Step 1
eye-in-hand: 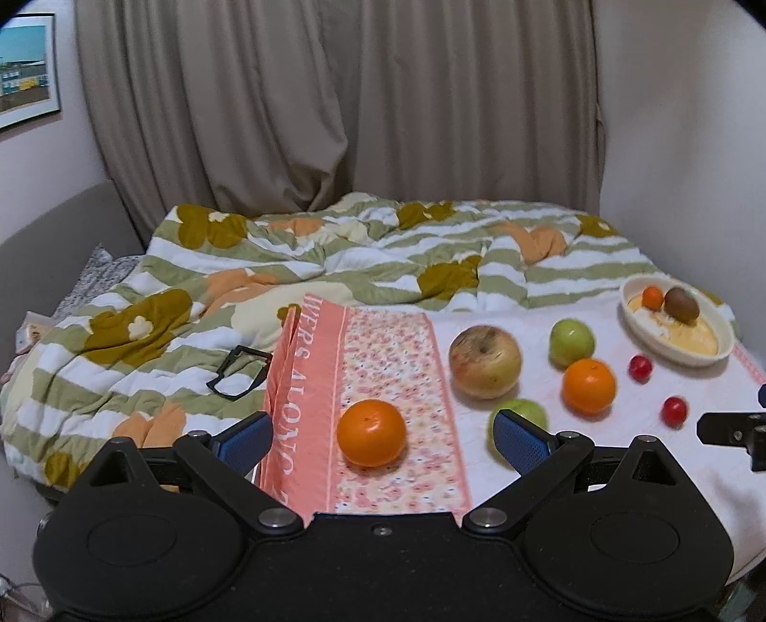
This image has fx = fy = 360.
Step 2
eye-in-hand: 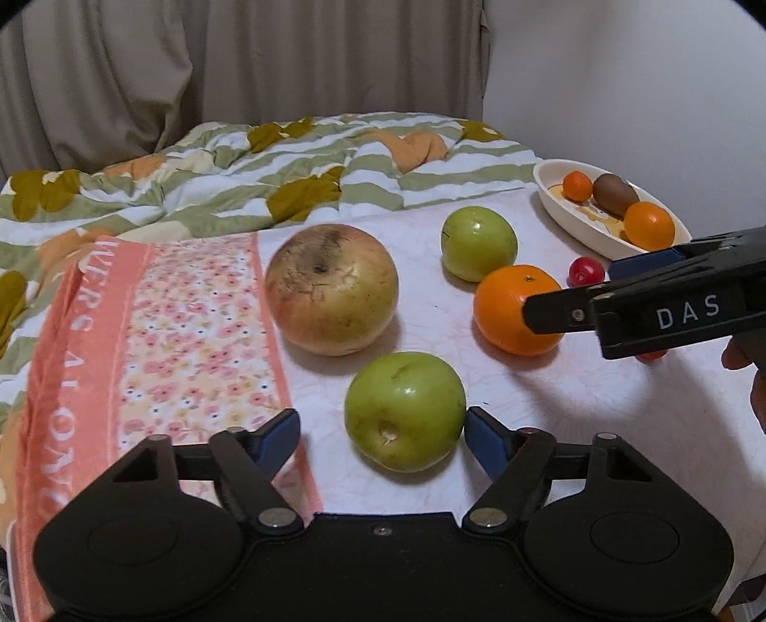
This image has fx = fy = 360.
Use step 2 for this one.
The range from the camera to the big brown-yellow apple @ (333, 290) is 165mm.
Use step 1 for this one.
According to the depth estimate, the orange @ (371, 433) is 277mm from the camera.
